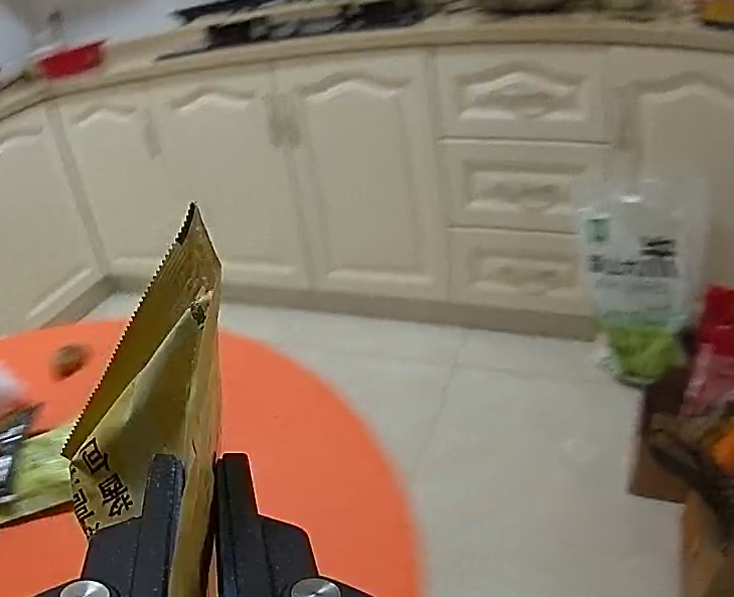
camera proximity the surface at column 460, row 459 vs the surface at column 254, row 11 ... surface at column 460, row 459
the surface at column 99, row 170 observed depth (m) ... 1.75
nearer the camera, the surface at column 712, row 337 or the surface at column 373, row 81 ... surface at column 712, row 337
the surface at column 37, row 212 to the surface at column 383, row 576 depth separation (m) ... 1.40
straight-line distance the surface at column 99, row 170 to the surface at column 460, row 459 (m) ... 1.34
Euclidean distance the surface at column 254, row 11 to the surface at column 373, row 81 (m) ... 0.41
